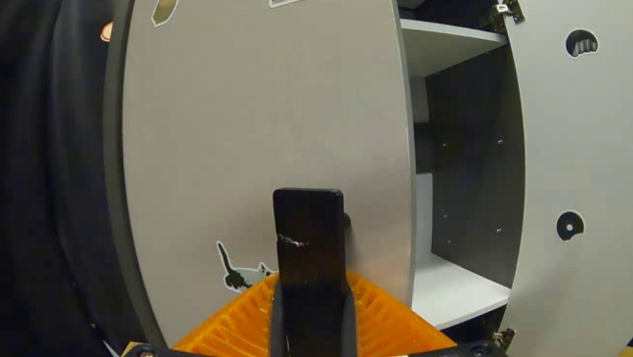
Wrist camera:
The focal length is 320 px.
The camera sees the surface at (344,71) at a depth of 151 millimeters.
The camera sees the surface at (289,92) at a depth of 167 millimeters.
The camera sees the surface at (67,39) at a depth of 536 millimeters.
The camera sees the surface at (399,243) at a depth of 145 millimeters.
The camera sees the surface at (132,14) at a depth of 227 millimeters.
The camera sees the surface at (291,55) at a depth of 164 millimeters.
